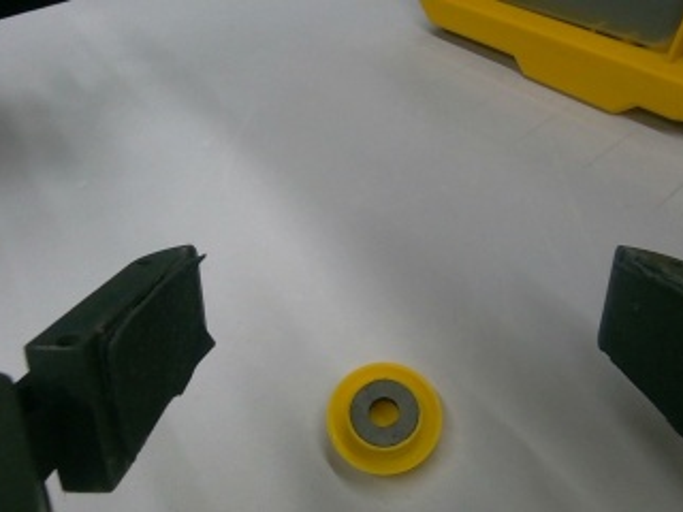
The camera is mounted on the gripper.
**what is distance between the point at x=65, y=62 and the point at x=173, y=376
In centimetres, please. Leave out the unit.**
27.2

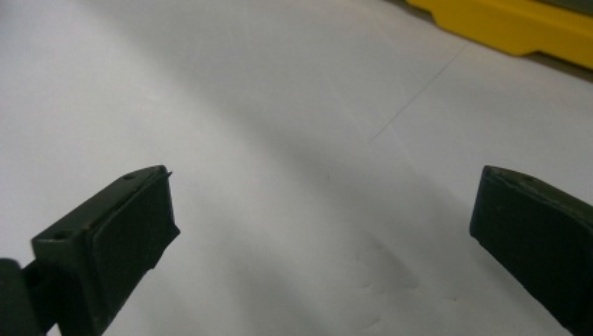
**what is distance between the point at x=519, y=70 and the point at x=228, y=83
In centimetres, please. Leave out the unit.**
16.9

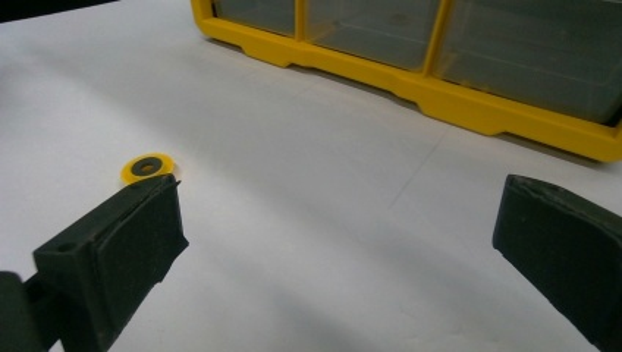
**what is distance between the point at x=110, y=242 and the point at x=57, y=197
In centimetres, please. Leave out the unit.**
15.2

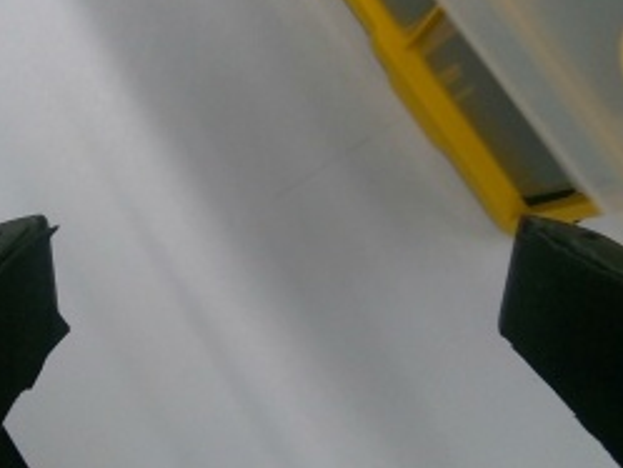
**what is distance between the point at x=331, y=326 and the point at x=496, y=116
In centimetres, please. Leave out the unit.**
15.4

